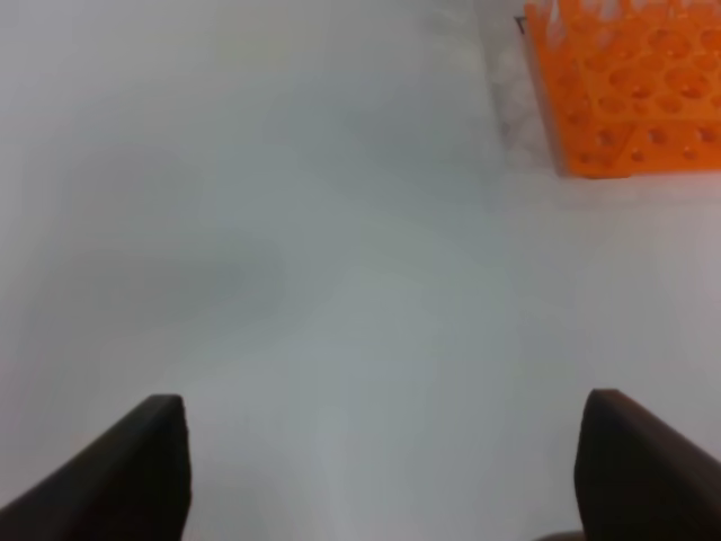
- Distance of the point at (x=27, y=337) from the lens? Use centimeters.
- It's about 36.7 cm away.
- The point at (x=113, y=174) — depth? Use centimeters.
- Looks like 42.9 cm.
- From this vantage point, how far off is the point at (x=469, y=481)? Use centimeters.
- Looks like 33.9 cm.
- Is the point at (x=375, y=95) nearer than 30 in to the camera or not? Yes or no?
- Yes.
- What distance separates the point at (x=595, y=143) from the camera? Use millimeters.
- Its depth is about 433 mm.
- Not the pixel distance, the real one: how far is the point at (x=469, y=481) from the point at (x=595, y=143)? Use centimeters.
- I get 22.7 cm.
